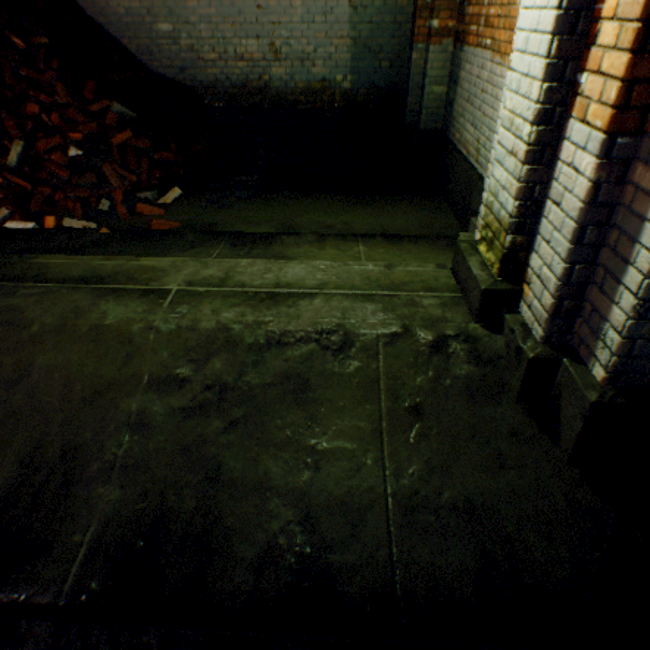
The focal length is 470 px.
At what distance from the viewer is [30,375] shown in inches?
97.8

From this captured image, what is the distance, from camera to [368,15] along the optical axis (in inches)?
236

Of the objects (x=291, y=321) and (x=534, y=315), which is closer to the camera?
(x=534, y=315)

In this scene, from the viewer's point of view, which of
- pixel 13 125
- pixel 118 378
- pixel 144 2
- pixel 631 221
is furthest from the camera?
pixel 144 2

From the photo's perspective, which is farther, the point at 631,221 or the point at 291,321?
the point at 291,321

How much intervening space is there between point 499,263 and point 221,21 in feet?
18.5

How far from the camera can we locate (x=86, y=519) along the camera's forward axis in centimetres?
204

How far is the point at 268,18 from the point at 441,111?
2.66m

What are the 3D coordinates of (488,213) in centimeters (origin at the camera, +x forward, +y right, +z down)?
(275, 95, -66)

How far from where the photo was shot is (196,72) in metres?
6.42

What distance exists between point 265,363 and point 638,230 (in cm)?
177

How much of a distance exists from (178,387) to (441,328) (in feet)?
4.77

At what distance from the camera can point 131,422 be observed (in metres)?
2.36

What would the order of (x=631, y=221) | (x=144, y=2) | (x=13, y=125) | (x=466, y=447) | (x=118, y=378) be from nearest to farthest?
1. (x=631, y=221)
2. (x=466, y=447)
3. (x=118, y=378)
4. (x=13, y=125)
5. (x=144, y=2)

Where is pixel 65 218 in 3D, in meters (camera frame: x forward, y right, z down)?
(4.67, -2.69, -1.11)

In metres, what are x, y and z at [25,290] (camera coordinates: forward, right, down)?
(2.88, -1.89, -0.22)

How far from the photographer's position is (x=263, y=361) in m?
2.53

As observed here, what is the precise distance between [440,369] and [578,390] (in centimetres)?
64

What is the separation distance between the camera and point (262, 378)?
8.18 feet

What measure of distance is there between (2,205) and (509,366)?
5184 millimetres

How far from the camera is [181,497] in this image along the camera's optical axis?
2.12m

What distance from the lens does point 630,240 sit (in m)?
1.91

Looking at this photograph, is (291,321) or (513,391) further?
(291,321)
